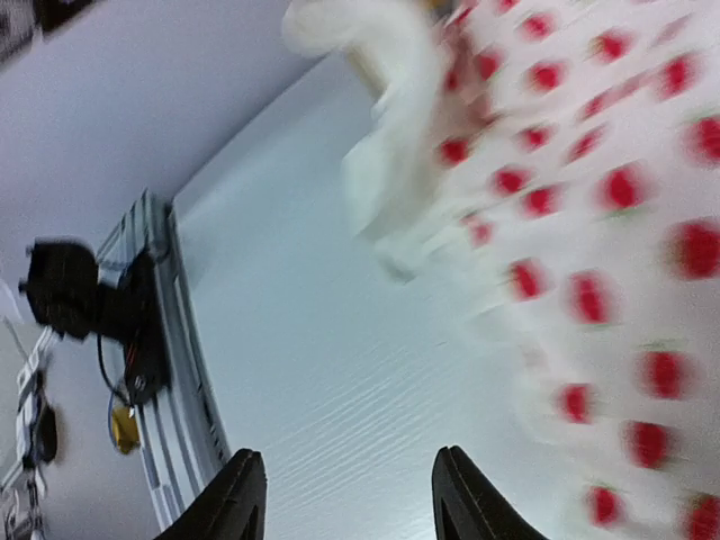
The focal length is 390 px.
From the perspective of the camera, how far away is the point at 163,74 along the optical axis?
395 millimetres

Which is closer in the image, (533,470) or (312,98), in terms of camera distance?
(533,470)

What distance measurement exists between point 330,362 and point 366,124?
0.753ft

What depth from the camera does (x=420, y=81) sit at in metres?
0.153

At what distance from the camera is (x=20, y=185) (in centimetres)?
38.7

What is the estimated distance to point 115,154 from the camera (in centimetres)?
43.8

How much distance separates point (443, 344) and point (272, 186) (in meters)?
0.250

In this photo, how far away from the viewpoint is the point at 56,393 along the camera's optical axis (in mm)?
505

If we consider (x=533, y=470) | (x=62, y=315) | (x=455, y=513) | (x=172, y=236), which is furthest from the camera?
(x=172, y=236)

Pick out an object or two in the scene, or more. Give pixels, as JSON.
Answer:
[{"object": "duvet", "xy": [586, 225]}]

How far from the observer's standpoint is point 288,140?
418 millimetres

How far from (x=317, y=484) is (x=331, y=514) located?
2.5 cm

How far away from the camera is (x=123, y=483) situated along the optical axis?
1.140 ft

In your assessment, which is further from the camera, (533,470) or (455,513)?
(533,470)

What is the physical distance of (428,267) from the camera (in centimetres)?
27.6

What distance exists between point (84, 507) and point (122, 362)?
9.06 inches

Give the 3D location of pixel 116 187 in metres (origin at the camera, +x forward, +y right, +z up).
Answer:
(0.472, -0.335, 0.119)

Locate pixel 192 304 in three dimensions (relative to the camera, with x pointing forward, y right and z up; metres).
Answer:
(0.397, -0.173, -0.037)
